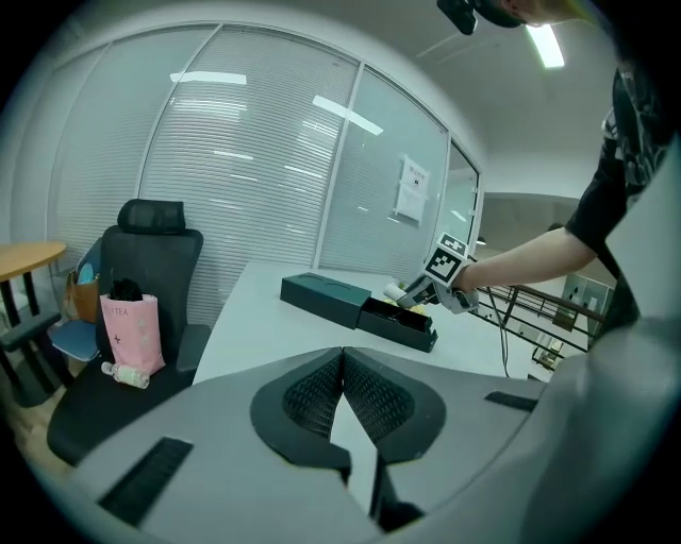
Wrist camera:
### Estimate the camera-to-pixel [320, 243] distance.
98.7 centimetres

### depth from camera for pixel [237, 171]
69.2 centimetres

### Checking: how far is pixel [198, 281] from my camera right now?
73.7 centimetres

